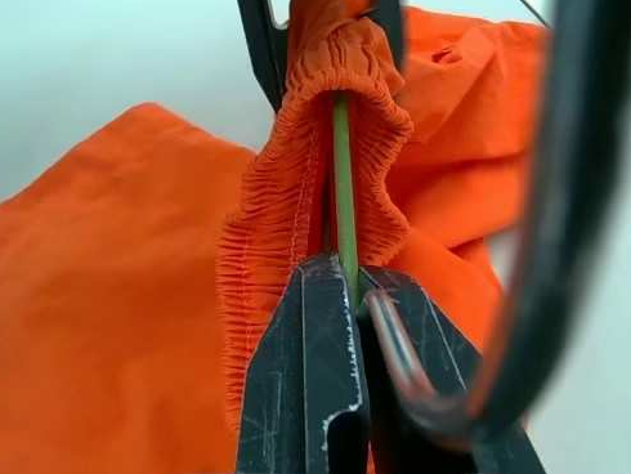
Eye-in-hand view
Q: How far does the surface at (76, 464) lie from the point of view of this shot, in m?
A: The depth is 0.187 m.
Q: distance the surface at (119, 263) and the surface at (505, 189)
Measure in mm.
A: It comes to 189 mm.
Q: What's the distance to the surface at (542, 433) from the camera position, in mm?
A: 208 mm from the camera.
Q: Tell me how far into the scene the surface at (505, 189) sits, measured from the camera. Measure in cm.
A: About 24.6 cm.
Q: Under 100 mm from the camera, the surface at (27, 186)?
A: no
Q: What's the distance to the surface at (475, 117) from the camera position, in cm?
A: Roughly 24.8 cm from the viewpoint.
